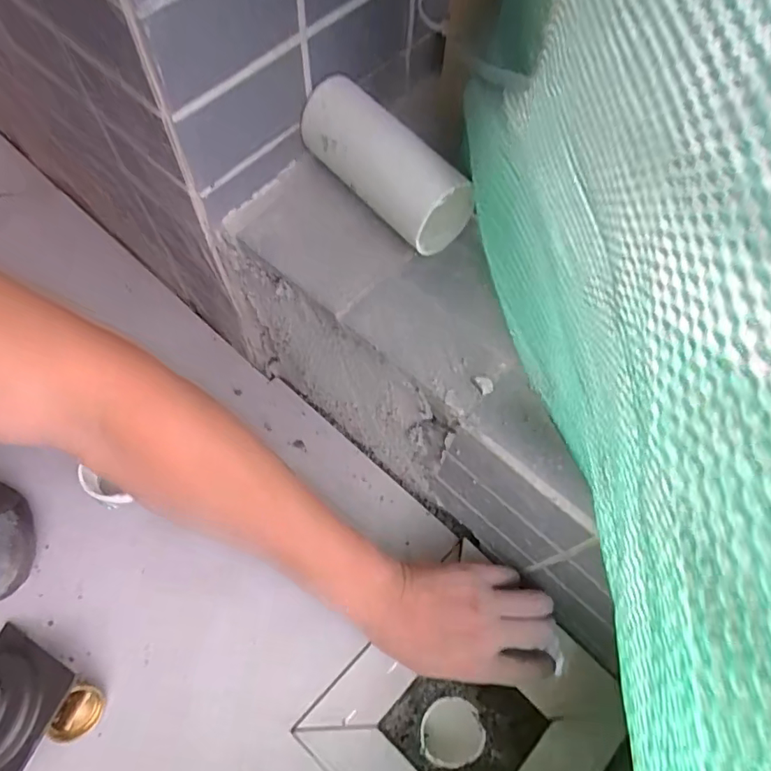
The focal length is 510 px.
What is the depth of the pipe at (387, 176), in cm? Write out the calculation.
Edges: (311, 93), (460, 233)
Physical size ~ 13.4 cm
Size in the image = sqrt((460 - 311)**2 + (233 - 93)**2) = 204 px
Distance = focal length * physical size / size in the image = 510 * 13.4 / 204 = 33.5 cm
